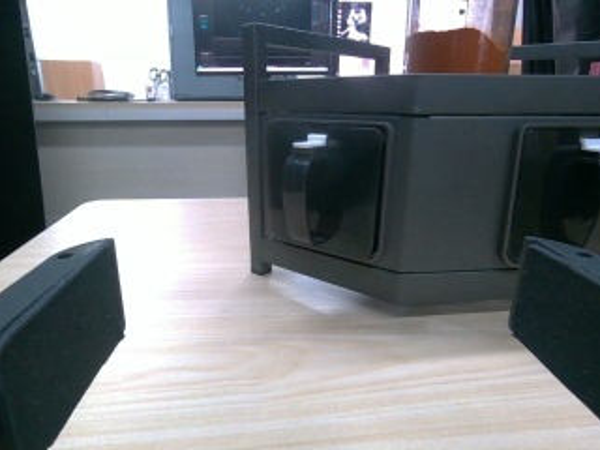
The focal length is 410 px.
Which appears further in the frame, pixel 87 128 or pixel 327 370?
pixel 87 128

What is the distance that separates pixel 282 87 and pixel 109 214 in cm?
28.6

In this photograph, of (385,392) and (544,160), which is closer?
(385,392)

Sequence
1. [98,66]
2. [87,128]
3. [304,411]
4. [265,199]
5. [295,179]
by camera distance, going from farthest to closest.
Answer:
1. [98,66]
2. [87,128]
3. [265,199]
4. [295,179]
5. [304,411]

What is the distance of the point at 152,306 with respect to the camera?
231 millimetres

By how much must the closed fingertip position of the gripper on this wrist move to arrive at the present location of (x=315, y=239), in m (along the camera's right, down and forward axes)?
(0.005, 0.000, 0.101)

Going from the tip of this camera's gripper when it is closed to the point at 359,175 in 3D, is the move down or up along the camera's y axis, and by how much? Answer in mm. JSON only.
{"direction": "up", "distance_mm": 33}

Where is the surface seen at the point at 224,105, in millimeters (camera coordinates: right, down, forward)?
(-290, -452, 1534)

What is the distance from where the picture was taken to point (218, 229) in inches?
15.01

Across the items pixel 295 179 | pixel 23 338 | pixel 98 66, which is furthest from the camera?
pixel 98 66

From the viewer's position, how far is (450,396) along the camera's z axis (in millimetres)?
166

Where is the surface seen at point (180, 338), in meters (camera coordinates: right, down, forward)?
(-0.060, 0.057, 0.200)

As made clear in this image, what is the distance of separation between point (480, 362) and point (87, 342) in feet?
0.566

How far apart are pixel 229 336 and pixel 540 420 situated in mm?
135

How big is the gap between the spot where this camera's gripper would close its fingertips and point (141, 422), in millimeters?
94

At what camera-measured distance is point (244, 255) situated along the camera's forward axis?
0.316 m

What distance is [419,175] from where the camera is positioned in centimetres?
19.8

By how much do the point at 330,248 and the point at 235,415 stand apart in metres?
0.106

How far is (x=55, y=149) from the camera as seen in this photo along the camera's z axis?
1461 millimetres

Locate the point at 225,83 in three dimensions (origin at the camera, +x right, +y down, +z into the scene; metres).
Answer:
(-0.342, -0.649, 1.848)

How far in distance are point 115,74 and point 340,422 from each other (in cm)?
368.0

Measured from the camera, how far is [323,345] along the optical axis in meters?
0.198

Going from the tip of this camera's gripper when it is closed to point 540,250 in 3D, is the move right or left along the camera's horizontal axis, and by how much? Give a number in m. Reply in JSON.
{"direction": "right", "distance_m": 0.048}

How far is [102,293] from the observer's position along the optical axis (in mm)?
82

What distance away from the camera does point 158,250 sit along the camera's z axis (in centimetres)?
32.2

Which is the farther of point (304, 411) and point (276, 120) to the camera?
point (276, 120)

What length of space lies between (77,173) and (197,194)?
0.458 metres
